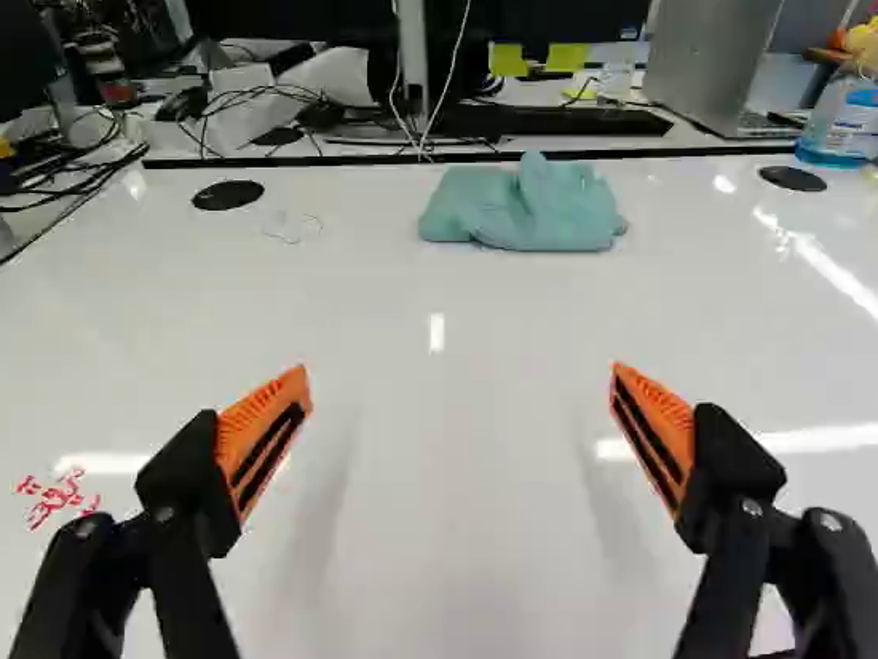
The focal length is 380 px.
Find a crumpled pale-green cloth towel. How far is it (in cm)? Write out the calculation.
Pixel: (526, 209)
Edge pixels: (429, 198), (617, 204)
Size in pixels = sqrt((617 - 429)^2 + (204 - 198)^2) = 188 px
True size ≈ 23.9 cm
Depth = focal length * true size / size in pixels = 380 * 23.9 / 188 = 48.3 cm
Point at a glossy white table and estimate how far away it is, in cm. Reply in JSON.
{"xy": [428, 532], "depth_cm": 19.6}
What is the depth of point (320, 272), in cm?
38.1
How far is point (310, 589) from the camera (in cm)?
17.5
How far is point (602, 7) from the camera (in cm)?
64.3
